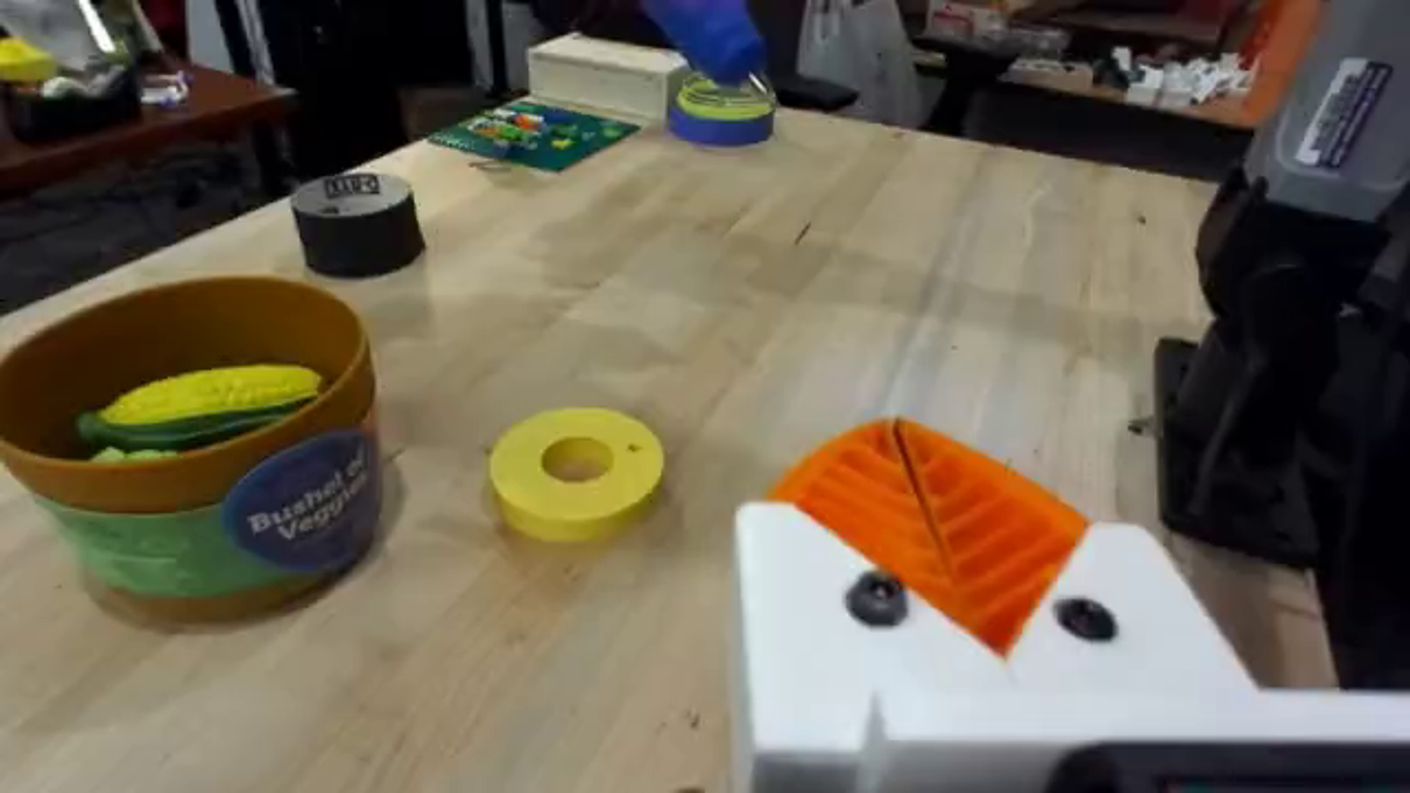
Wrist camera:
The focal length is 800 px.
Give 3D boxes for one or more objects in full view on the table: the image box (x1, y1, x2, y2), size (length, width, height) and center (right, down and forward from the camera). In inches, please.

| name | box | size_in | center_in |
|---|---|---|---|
| yellow ring | [489, 408, 663, 542] | [3.3, 3.2, 0.6] | [-2.6, 1.6, 16.2] |

